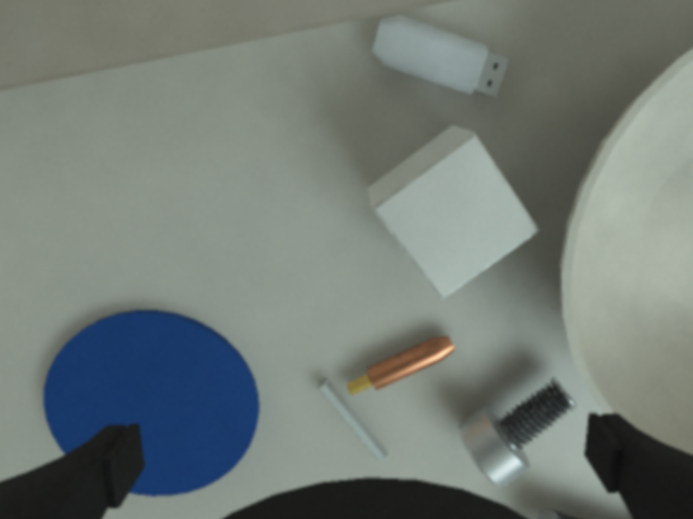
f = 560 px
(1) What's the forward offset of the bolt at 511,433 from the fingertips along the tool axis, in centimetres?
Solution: 8.5 centimetres
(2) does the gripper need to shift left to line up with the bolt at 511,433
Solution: no
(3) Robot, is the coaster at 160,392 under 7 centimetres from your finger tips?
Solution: no
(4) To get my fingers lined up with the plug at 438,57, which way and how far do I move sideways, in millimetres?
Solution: right by 26 millimetres
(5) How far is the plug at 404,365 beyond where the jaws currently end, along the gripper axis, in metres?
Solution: 0.094 metres
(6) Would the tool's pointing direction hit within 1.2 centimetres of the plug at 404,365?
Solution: no
